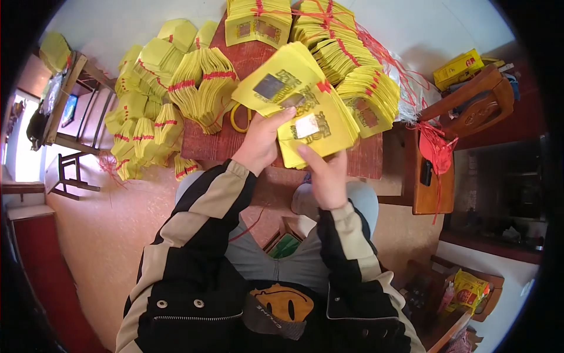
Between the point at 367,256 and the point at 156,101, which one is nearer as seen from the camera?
the point at 367,256

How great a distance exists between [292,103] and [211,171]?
194mm

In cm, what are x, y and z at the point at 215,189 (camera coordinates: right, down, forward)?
(-10.4, 1.9, 29.5)

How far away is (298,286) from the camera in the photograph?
0.382 meters

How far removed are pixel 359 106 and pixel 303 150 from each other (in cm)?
28.9

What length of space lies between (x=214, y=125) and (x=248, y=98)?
0.151 m

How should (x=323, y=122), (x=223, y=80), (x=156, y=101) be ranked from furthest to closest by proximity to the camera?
(x=156, y=101) → (x=223, y=80) → (x=323, y=122)

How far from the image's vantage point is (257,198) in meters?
0.900

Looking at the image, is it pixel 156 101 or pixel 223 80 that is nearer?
pixel 223 80

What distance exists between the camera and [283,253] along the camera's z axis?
0.580m

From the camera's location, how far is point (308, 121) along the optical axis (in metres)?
0.305

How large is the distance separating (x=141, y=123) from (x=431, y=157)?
4.251 feet

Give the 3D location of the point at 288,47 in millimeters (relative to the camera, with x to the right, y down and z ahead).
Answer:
(16, -186, 207)

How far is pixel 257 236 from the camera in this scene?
918 millimetres

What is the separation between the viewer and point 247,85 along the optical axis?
0.851 ft

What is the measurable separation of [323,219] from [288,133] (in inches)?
6.98

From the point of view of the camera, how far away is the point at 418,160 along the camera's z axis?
593 mm

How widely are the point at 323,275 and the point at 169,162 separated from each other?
922mm

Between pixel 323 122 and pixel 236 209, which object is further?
pixel 236 209

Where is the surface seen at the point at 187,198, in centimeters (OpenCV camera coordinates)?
(-16.4, 3.7, 30.0)

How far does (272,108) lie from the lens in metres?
0.318

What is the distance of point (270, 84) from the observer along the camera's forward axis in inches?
10.22

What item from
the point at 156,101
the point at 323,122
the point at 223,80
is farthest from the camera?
the point at 156,101
